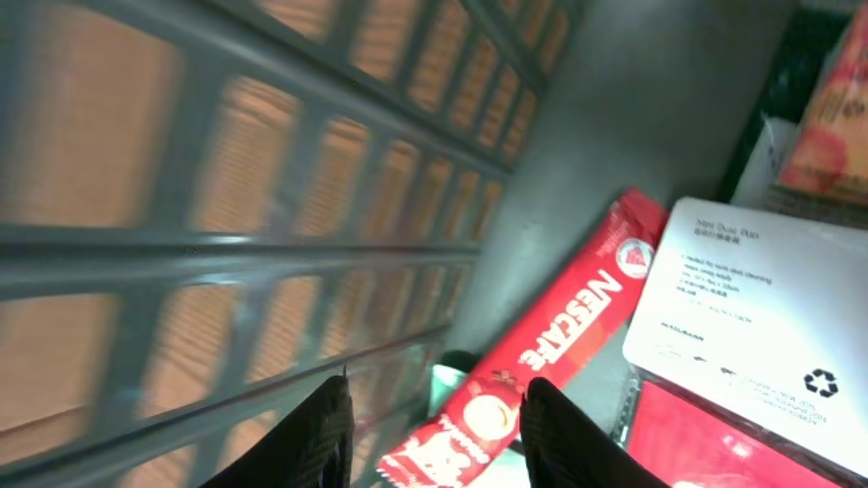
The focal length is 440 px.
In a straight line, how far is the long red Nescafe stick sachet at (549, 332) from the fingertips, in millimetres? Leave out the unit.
106

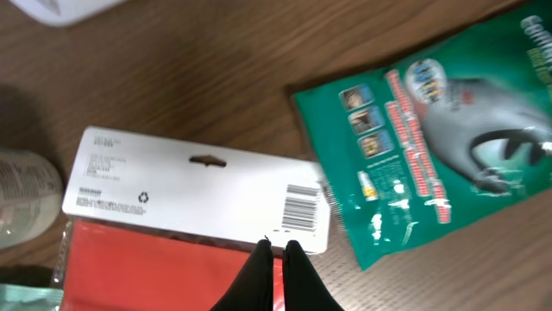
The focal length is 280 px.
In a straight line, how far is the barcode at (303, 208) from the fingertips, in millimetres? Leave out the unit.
123

